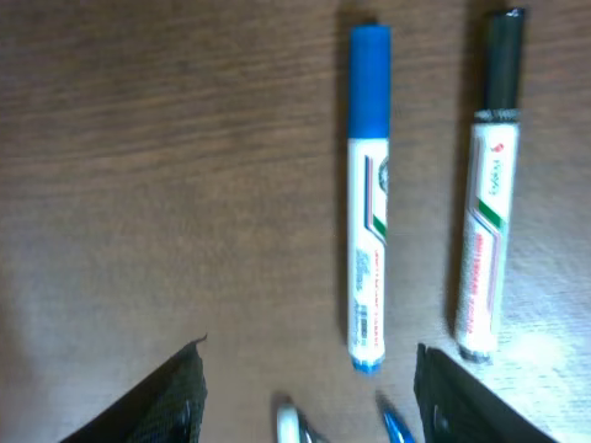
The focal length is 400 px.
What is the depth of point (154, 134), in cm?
16.5
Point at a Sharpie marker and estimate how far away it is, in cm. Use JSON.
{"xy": [369, 38], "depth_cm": 13.8}
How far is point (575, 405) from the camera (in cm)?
19.0
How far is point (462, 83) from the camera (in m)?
0.153
